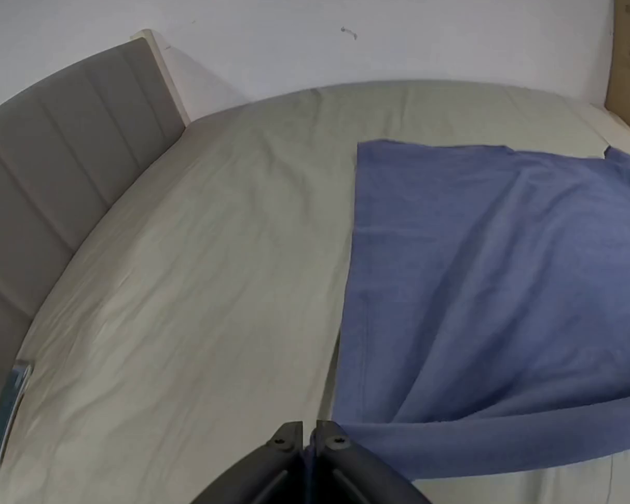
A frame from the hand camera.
What is the direct line distance between pixel (422, 340) and pixel (486, 141) in cm? Round it.
Straight line: 40 centimetres.
what's the real distance pixel (283, 66) to pixel (373, 487)
[cm] Round it.
It comes to 100 centimetres.
When you look at this photo, can you tell me which of the two, pixel (283, 66) or pixel (562, 239), is positioned farther away from the camera that took it?
Pixel (283, 66) is deeper.
Depth to pixel (496, 92), please. [cm] Round it.
Somewhere near 65 centimetres.
Need to know the nearer one: pixel (422, 340) or pixel (486, 141).
Should be pixel (422, 340).
